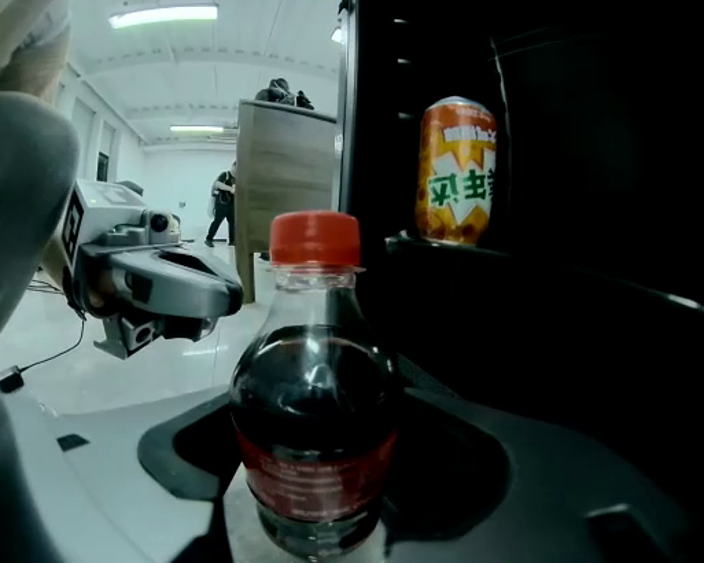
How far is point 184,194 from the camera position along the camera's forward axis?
408.9cm

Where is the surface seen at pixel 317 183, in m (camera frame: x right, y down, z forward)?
(-0.125, -0.379, 0.747)

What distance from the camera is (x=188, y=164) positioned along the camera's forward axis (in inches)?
155.31

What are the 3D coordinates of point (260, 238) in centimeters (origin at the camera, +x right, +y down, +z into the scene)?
(-32.4, -15.7, 68.3)

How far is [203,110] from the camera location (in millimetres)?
2880

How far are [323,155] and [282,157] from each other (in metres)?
0.164

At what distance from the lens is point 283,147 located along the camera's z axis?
0.646 m

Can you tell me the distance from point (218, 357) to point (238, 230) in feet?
1.484

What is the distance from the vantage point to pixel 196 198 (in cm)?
429.4

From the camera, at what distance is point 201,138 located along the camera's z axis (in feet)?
12.242

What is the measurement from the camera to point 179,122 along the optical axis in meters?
2.882

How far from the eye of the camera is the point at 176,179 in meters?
3.877

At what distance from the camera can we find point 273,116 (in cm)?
59.5

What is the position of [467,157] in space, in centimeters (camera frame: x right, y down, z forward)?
(9.7, -10.1, 14.8)
